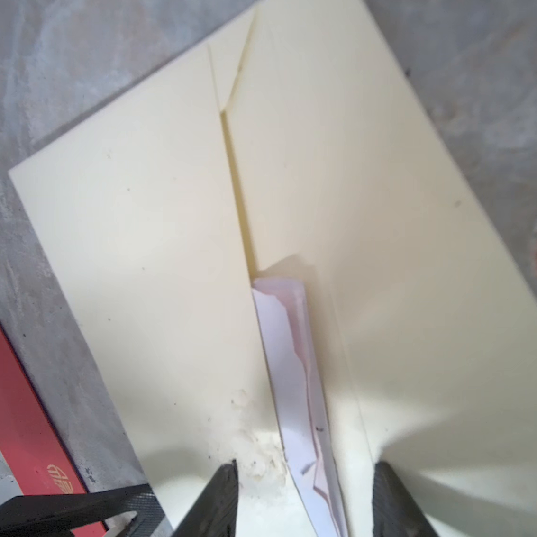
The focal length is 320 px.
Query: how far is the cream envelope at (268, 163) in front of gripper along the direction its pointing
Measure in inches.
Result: 0.9 in
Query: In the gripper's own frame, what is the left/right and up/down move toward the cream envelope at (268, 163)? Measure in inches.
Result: left by 0.2 in, up by 3.2 in
